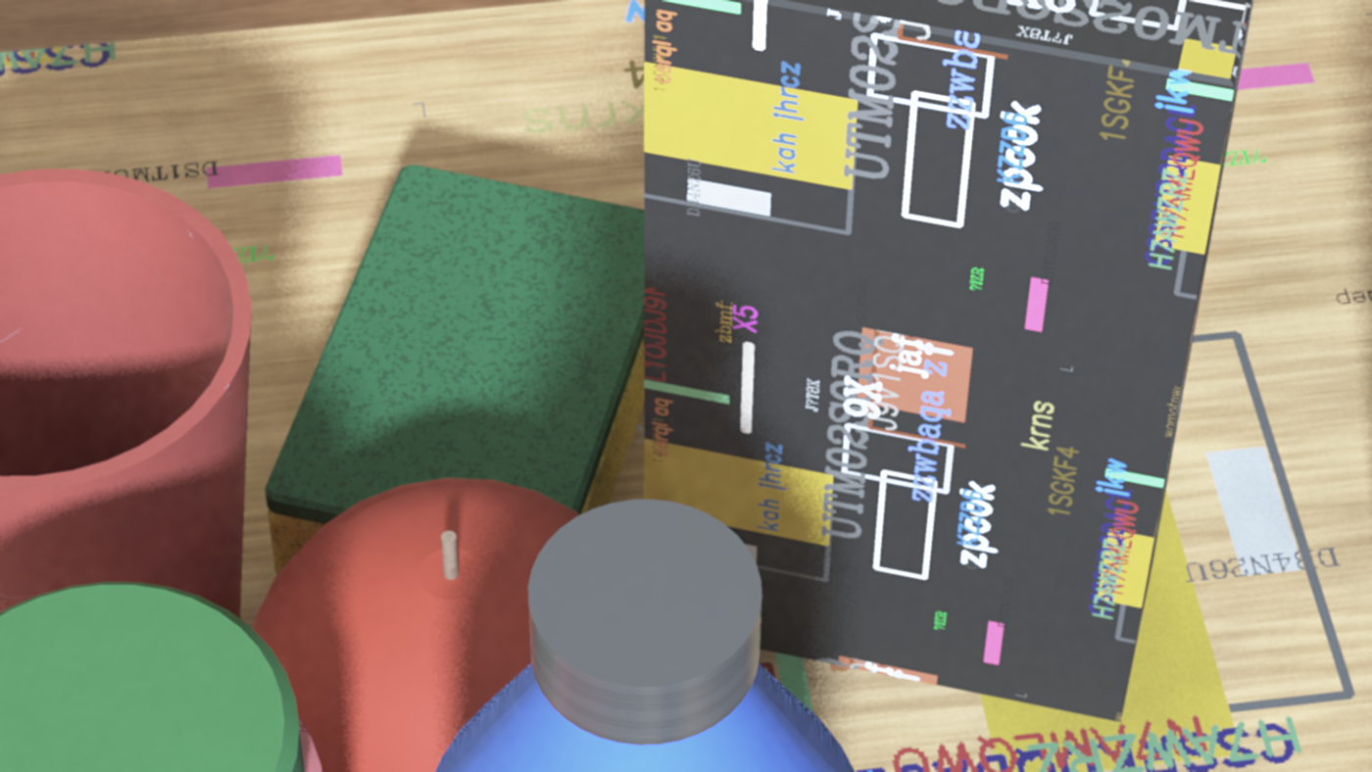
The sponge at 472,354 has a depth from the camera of twenty-seven inches.
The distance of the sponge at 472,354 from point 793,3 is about six inches.
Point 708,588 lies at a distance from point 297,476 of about nine inches.
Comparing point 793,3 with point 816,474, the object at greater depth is point 816,474.
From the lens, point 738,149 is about twenty-three inches away.
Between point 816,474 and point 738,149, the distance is three inches.
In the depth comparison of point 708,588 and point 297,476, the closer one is point 708,588.
